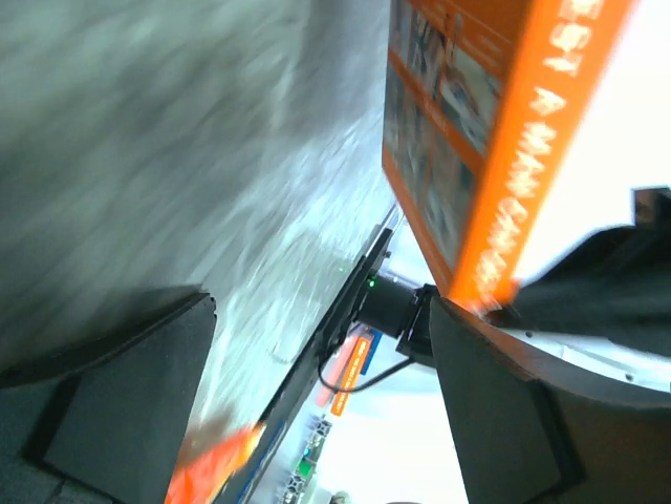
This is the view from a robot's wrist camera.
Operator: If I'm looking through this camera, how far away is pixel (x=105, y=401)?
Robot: 8.3 cm
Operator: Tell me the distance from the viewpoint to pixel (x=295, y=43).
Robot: 13.7 cm
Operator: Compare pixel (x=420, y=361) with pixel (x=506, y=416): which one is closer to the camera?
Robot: pixel (x=506, y=416)
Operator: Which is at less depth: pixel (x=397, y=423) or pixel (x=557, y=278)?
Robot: pixel (x=557, y=278)
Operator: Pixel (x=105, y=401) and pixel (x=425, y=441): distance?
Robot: 127.0 cm
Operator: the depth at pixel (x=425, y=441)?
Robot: 119.9 cm
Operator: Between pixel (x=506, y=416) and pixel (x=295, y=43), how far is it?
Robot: 12.6 cm
